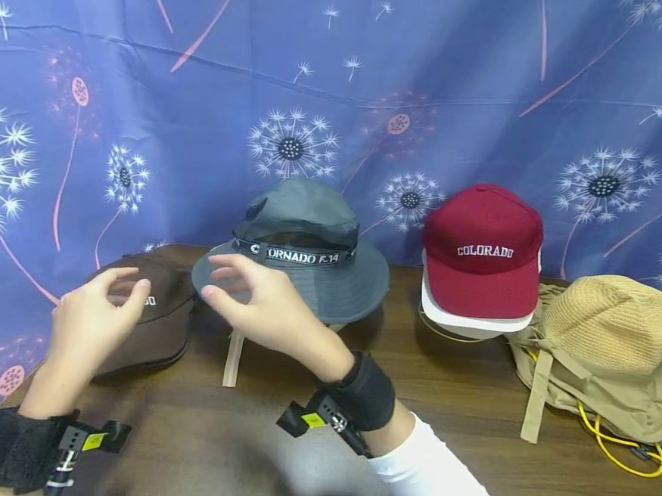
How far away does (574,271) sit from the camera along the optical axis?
2.792 feet

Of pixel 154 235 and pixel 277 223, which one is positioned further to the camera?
pixel 154 235

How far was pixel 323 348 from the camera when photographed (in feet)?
0.997

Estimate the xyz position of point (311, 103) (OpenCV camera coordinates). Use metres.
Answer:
(-0.035, -0.292, 0.635)

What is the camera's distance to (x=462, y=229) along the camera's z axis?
0.541m

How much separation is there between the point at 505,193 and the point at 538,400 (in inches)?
13.80

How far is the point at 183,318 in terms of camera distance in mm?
601

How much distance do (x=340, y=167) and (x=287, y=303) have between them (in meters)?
0.461

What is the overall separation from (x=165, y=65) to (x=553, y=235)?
88.4 centimetres

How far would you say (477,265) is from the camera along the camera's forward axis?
0.540 m

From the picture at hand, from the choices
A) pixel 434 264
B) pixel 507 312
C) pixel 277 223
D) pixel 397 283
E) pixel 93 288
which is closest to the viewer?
pixel 93 288

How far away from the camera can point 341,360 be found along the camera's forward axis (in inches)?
12.16

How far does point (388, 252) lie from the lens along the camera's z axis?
0.852 metres

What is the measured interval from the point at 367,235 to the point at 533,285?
14.36 inches

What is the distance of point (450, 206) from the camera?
0.569 m

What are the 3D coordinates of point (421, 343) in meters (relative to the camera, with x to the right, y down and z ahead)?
(0.161, 0.189, 0.630)

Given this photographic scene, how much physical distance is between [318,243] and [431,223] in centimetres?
20.8

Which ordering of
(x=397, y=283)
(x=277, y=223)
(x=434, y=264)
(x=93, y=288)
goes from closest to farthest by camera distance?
(x=93, y=288) < (x=277, y=223) < (x=434, y=264) < (x=397, y=283)

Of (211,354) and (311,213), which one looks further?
(211,354)

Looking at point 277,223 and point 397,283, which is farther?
point 397,283

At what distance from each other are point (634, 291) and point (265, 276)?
0.567 m

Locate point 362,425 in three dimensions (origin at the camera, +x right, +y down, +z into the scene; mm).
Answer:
(27, 168, 302)

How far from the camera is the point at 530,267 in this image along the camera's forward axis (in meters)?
0.545
